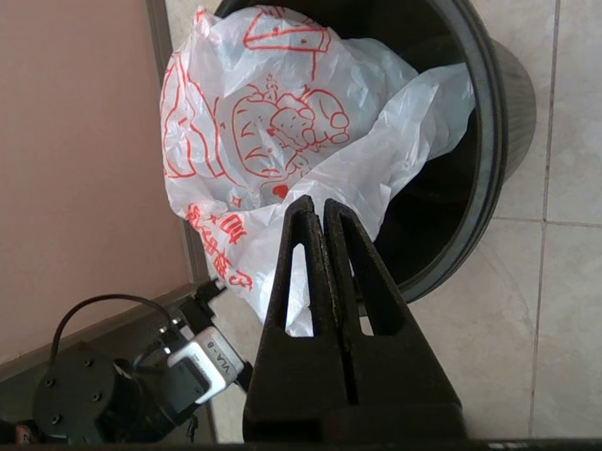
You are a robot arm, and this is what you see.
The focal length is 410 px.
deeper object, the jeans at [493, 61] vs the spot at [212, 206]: no jeans visible
